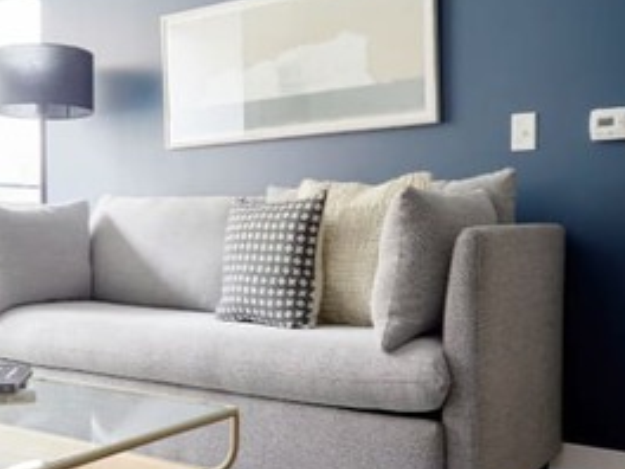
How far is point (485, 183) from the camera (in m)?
2.391
